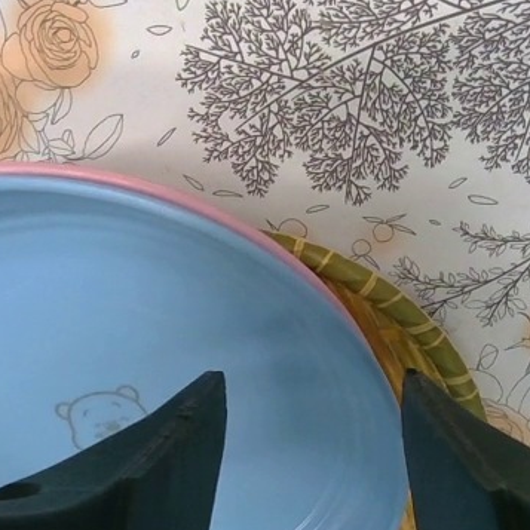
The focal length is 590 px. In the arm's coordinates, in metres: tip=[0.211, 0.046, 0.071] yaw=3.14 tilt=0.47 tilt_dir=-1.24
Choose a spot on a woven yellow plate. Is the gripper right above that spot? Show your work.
Woven yellow plate: at (401, 333)
Spot straight below the gripper: (325, 348)
Gap right in the image: about 0.021 m
Gap up in the image: about -0.004 m
Image right, in the arm's axes = (cos(yaw), sin(yaw)) = (cos(3.14), sin(3.14)) = (-1.000, 0.002)
Image up, in the arm's axes = (-sin(yaw), cos(yaw)) = (-0.002, -1.000)
Move = gap right * image right + gap up * image up = 0.021 * (-1.000, 0.002) + (-0.004) * (-0.002, -1.000) = (-0.021, 0.004) m
Target = tip + move = (0.211, 0.046) + (-0.021, 0.004) = (0.190, 0.050) m
Distance to move = sqrt((-0.021)^2 + 0.004^2) = 0.021 m
Lined up (within 0.02 m)? 0.021 >= 0.02, so no
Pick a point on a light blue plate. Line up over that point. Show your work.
Light blue plate: at (25, 313)
Spot straight below the gripper: (325, 348)
Gap right in the image: about -0.093 m
Gap up in the image: about 0.004 m
Image right, in the arm's axes = (cos(yaw), sin(yaw)) = (cos(3.14), sin(3.14)) = (-1.000, 0.002)
Image up, in the arm's axes = (-sin(yaw), cos(yaw)) = (-0.002, -1.000)
Move = gap right * image right + gap up * image up = -0.093 * (-1.000, 0.002) + 0.004 * (-0.002, -1.000) = (0.093, -0.004) m
Target = tip + move = (0.211, 0.046) + (0.093, -0.004) = (0.304, 0.042) m
Distance to move = sqrt(0.093^2 + (-0.004)^2) = 0.093 m
Lined up before moving (within 0.02 m)? 0.093 >= 0.02, so no
